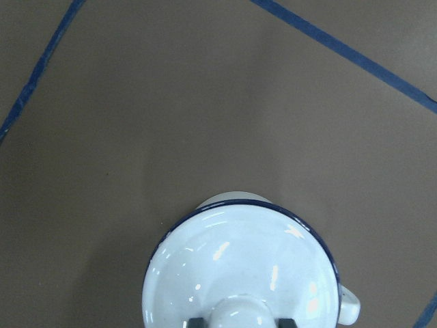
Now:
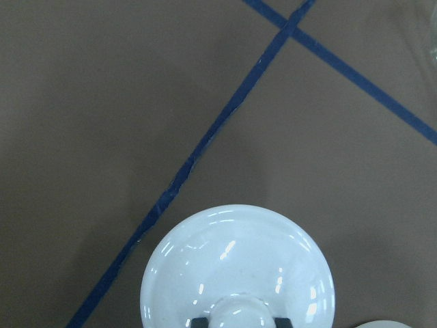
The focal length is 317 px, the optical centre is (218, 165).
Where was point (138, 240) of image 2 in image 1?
[7, 130]
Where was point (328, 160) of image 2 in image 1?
[173, 44]
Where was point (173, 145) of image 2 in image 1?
[30, 43]
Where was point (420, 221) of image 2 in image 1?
[273, 97]
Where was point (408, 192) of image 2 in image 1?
[258, 69]
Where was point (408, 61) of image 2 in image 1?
out of view
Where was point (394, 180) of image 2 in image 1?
[242, 58]
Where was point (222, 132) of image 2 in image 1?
[72, 27]
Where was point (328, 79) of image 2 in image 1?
out of view
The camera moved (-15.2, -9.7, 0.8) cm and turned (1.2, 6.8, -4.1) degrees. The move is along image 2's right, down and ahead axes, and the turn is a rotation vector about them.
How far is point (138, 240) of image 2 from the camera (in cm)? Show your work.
Match in image 1: (7, 130)
Lens distortion: small
With the camera's turn undone = (7, 130) rotated by (-1.2, -6.8, 4.1) degrees = (-48, 116)
Parallax in x = -48 - 138 = -186 px
Pixels from centre = -48 - 218 = -266 px
Depth = (focal length * move right - pixels from centre * move ahead) / parallax = (317 * (-15.2) - (-266) * 0.8) / (-186) = (-4818.4 - (-212.8)) / (-186) = -4605.6 / (-186) = 24.8 cm
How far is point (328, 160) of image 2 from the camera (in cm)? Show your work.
Match in image 1: (173, 44)
Lens distortion: small
With the camera's turn undone = (173, 44) rotated by (-1.2, -6.8, 4.1) degrees = (143, 45)
Parallax in x = 143 - 328 = -185 px
Pixels from centre = 143 - 218 = -75 px
Depth = (focal length * move right - pixels from centre * move ahead) / parallax = (317 * (-15.2) - (-75) * 0.8) / (-185) = (-4818.4 - (-60)) / (-185) = -4758.4 / (-185) = 25.7 cm
